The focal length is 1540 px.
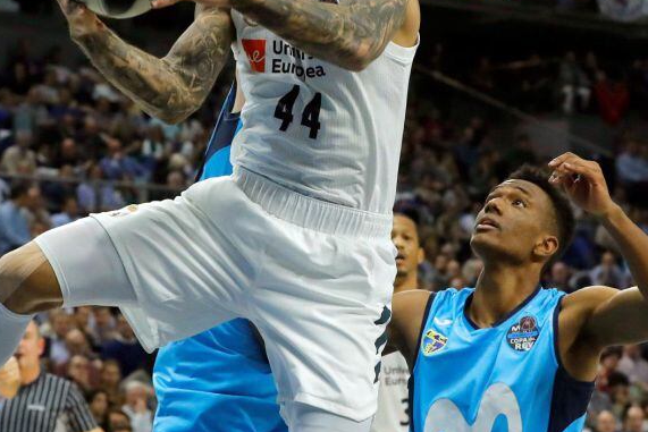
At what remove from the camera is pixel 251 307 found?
4286mm

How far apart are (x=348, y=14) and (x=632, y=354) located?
13018 mm

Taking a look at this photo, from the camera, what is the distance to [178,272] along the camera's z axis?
4.25 meters

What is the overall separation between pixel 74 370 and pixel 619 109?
15.1m

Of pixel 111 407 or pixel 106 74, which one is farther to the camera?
pixel 111 407

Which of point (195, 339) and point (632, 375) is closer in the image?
point (195, 339)

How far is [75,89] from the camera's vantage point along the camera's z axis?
18502mm

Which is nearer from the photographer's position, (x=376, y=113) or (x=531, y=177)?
(x=376, y=113)

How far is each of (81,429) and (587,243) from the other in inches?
469

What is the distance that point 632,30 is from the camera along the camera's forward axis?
25202mm

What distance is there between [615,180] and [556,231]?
60.4 feet

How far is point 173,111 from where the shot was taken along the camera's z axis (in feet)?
14.0

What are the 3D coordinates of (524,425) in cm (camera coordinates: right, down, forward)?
(61, 64, 465)

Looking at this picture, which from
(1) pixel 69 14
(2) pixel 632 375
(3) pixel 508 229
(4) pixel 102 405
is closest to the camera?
(1) pixel 69 14

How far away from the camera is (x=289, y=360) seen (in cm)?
423

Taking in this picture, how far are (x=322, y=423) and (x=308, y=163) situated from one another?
72 cm

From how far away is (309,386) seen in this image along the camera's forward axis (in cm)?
419

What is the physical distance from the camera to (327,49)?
384 centimetres

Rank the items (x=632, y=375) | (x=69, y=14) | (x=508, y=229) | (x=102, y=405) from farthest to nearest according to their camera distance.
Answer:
(x=632, y=375) > (x=102, y=405) > (x=508, y=229) > (x=69, y=14)

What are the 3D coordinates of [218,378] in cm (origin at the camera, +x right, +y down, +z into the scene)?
(-32, 50, 475)

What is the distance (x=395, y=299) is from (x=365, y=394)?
0.90 m

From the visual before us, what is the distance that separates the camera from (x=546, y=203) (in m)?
5.14

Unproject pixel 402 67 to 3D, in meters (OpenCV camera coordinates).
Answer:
(0.22, -0.42, 4.37)
